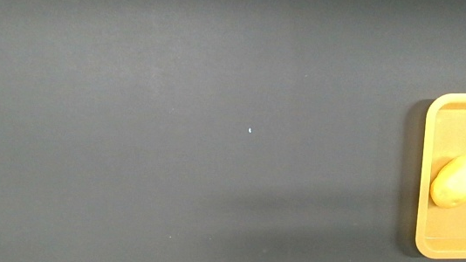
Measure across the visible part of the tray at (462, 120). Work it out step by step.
Physical size ≈ 26.3 cm
Opposite edges: (457, 93), (457, 258)
Size in the image = 258 - 93 = 165 px
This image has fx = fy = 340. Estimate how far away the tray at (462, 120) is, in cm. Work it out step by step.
Distance from the camera = focal length × physical size / size in the image = 340 × 26.3 / 165 = 54.2 cm
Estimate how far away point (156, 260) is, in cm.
57.9
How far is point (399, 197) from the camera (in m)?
0.561
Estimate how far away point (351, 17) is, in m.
0.518
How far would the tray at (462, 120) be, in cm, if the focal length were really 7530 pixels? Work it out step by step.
Distance from the camera = focal length × physical size / size in the image = 7530 × 26.3 / 165 = 1200.2 cm
